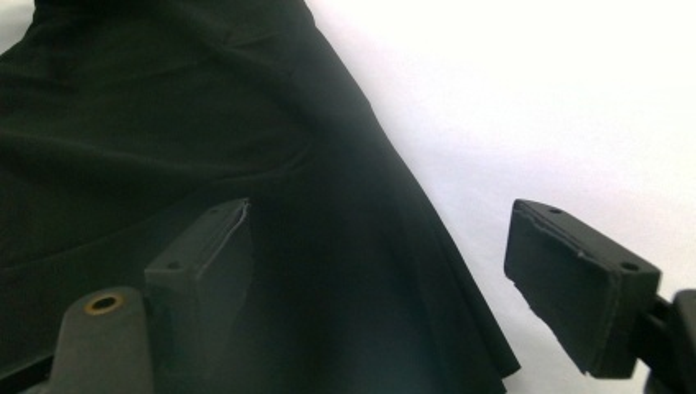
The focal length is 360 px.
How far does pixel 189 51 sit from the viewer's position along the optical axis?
22.6cm

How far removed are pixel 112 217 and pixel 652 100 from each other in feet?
0.909

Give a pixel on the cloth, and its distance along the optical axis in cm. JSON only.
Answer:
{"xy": [164, 148], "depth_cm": 19.0}

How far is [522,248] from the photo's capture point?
0.294 ft

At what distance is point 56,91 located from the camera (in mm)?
222

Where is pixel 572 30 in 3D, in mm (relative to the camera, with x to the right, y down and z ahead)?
(140, -103, 220)

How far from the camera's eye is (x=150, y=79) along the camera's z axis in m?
0.220

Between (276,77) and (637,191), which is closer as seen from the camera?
(637,191)

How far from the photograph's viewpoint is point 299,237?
0.154 metres

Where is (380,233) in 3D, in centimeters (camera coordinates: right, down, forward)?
(1.3, 1.5, 14.8)

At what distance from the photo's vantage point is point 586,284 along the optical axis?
0.227 feet

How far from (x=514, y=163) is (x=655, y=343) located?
0.379 ft

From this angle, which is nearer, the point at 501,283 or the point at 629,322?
the point at 629,322

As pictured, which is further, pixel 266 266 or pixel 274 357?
pixel 266 266

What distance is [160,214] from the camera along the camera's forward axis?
0.556ft

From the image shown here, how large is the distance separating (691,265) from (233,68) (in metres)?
0.238

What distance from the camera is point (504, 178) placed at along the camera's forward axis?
0.162 metres

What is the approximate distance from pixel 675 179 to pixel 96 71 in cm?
32.4
